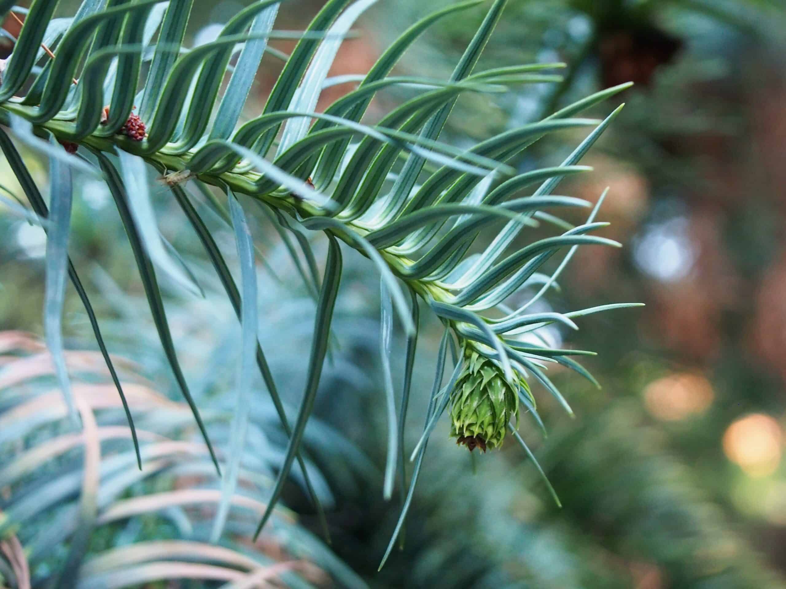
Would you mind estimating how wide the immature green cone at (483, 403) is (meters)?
0.011 m.
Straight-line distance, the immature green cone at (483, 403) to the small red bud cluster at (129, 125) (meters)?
0.068 m.
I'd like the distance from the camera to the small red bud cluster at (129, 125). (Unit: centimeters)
12.4 cm.
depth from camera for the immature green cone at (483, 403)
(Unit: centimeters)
13.1 cm.
